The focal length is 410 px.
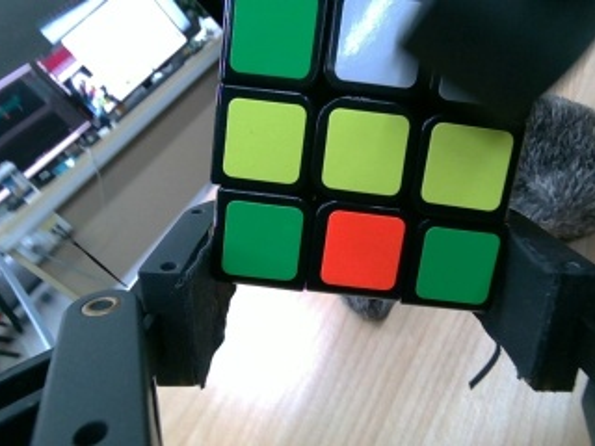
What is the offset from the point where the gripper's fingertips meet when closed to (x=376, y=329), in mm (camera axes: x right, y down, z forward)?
(30, 49, 100)

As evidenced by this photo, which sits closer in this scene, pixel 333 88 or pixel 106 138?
pixel 333 88

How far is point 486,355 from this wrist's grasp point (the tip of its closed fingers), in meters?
0.100

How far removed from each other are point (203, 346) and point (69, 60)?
220.2 centimetres

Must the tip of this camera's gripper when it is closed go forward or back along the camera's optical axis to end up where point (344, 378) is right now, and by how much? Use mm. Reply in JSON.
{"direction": "forward", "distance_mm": 91}

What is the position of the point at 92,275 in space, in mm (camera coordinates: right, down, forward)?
(-740, 191, 1467)

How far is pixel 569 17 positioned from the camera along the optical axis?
0.194 ft

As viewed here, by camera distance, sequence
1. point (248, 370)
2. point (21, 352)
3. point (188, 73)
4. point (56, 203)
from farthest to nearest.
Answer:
1. point (21, 352)
2. point (188, 73)
3. point (56, 203)
4. point (248, 370)

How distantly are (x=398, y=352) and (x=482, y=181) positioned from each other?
0.137 meters

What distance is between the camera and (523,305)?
75 millimetres

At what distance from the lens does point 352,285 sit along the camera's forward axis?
0.084 m

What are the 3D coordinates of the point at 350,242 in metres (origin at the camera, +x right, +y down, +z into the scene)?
(0.011, 0.004, 0.082)

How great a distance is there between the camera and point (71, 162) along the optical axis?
147.1 cm

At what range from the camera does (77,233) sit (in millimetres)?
1436

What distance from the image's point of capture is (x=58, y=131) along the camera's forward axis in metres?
1.836

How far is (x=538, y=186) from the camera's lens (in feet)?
0.572

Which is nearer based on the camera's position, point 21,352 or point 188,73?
point 188,73

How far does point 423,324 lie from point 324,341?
60 mm

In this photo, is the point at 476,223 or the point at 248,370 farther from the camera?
the point at 248,370

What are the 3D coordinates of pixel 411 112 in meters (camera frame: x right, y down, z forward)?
(0.022, -0.021, 0.076)

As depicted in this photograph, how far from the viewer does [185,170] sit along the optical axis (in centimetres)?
171.6

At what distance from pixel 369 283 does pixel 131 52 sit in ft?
7.116

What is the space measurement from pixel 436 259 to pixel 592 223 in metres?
0.131

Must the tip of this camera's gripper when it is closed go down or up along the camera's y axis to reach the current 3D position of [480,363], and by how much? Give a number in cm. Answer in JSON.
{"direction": "down", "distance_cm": 5.2}

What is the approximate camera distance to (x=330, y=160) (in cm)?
8.0

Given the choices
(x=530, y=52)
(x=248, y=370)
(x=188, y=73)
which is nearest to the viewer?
(x=530, y=52)

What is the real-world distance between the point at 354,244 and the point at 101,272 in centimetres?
159.2
